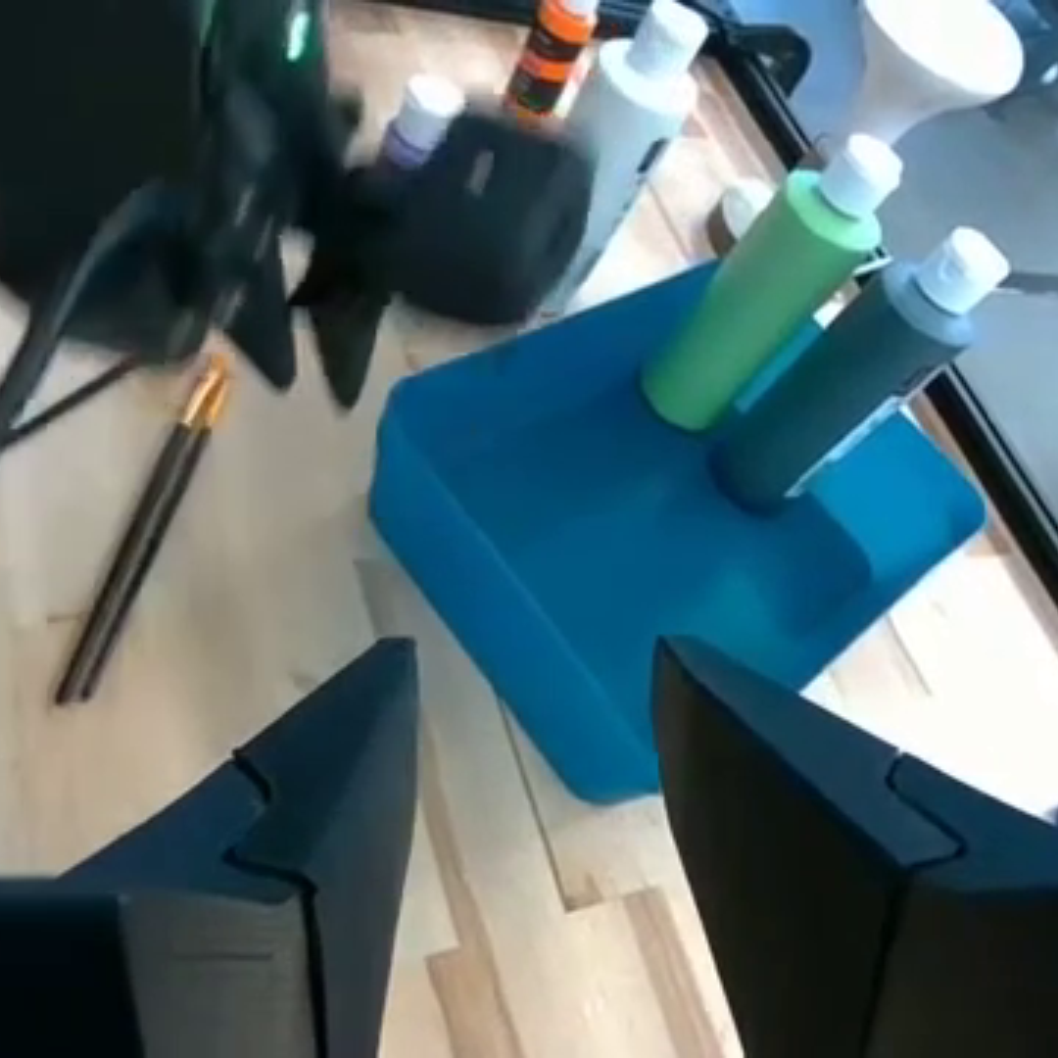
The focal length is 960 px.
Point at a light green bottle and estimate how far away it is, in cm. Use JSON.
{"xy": [812, 236], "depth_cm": 40.7}
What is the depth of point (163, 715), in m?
0.34
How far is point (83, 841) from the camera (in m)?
0.31
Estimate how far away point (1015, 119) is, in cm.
307.9
